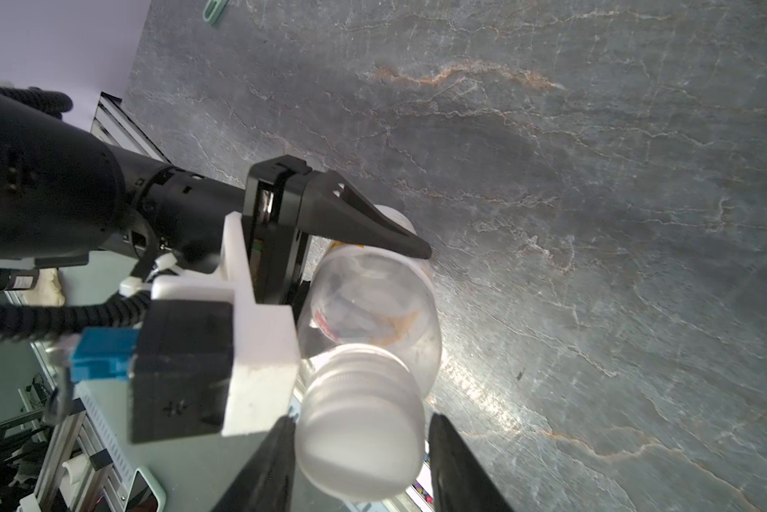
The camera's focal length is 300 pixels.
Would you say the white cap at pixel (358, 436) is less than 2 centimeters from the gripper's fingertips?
Yes
